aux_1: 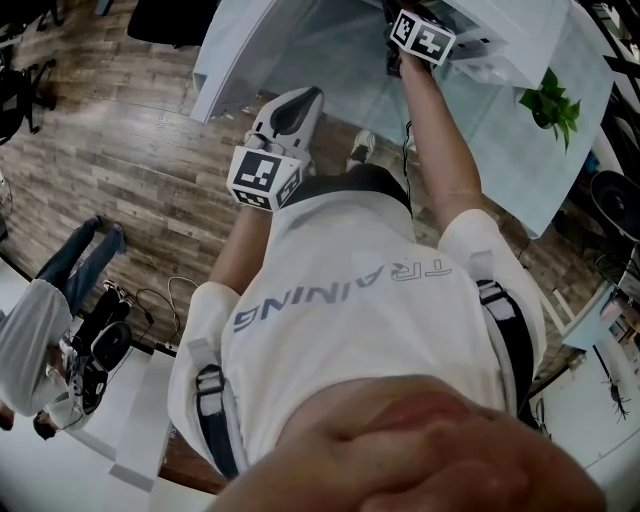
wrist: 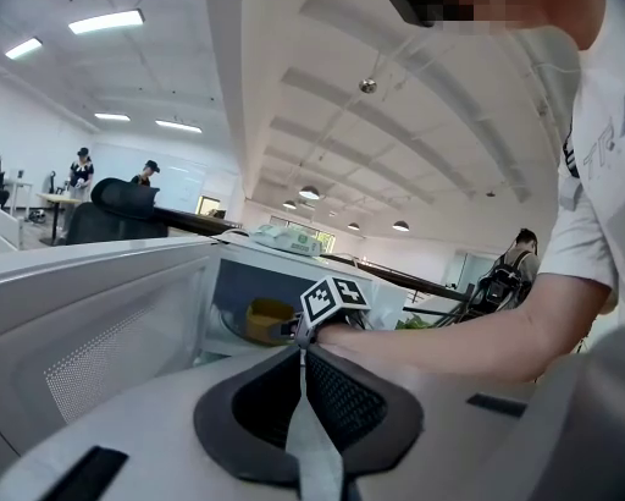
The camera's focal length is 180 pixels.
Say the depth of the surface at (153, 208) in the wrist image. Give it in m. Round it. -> About 0.6 m.
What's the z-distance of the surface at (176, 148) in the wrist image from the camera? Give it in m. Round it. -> Close to 3.9 m.
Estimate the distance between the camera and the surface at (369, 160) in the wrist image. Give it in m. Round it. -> It's about 4.6 m away.
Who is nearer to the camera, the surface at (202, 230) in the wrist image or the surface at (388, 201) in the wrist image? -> Going with the surface at (202, 230) in the wrist image.
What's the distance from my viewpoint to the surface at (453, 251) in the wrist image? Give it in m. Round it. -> The camera is 5.1 m from the surface at (453, 251) in the wrist image.
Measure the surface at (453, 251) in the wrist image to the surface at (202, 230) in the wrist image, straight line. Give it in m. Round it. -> Close to 6.6 m.
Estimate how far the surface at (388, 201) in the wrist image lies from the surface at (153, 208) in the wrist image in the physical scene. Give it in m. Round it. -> Just about 6.4 m.
